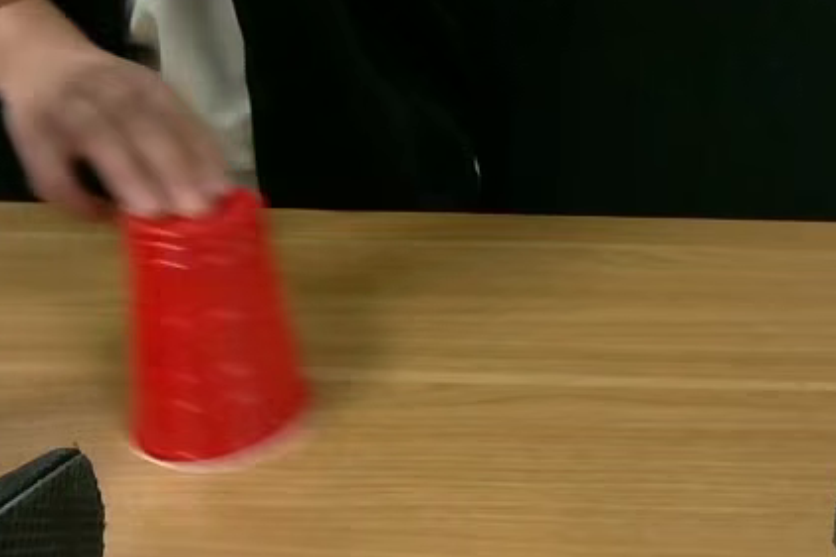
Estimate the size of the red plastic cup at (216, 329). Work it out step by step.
Real size ≈ 12.2 cm
Opposite edges: (212, 213), (221, 465)
Size in the image = sqrt((221 - 212)^2 + (465 - 213)^2) = 252 px
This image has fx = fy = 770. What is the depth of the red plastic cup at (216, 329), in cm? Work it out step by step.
Distance = focal length * real size / size in the image = 770 * 12.2 / 252 = 37.3 cm
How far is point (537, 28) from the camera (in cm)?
72.3
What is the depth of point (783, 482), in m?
0.353
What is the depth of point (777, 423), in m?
0.393
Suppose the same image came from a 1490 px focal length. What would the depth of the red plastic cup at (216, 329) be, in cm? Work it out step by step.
Distance = focal length * real size / size in the image = 1490 * 12.2 / 252 = 72.1 cm
